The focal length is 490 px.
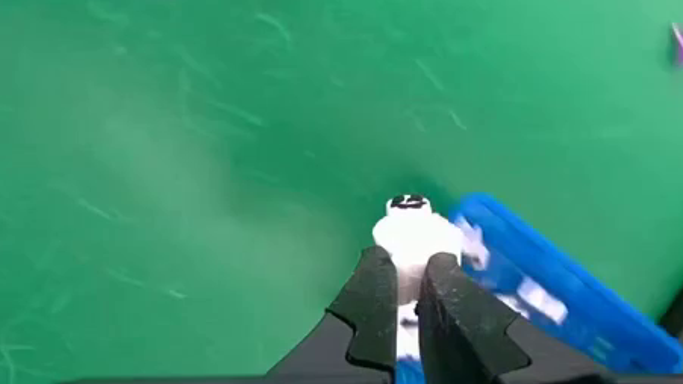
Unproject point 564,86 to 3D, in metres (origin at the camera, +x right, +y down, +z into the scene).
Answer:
(0.129, -0.061, 0.279)

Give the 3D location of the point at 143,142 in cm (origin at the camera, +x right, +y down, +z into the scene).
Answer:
(-10.2, -2.5, 26.3)

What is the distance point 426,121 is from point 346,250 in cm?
8.5

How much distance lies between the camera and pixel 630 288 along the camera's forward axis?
0.974 ft

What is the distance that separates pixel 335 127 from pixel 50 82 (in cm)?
14.4

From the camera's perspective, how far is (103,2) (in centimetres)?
25.4

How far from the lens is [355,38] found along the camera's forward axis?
26.7 cm

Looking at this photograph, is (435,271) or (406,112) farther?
(406,112)

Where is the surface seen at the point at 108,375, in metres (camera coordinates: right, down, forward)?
(-0.125, 0.099, 0.274)

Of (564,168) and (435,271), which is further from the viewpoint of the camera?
(564,168)

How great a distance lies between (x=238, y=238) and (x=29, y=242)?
105 mm

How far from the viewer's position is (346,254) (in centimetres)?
27.9

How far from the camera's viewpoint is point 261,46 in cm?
26.3

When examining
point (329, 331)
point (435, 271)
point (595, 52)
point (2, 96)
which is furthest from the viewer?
point (595, 52)

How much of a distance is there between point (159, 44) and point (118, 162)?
0.210ft

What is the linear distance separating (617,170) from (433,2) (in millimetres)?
148

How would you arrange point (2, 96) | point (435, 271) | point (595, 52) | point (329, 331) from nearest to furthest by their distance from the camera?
point (329, 331), point (435, 271), point (2, 96), point (595, 52)

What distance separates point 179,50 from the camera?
0.260 m

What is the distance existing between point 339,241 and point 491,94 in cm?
11.9

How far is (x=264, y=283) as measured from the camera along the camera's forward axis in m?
0.276

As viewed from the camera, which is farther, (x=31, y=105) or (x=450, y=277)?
(x=31, y=105)

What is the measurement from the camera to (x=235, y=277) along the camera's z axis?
27.4 centimetres

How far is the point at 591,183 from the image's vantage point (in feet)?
0.943
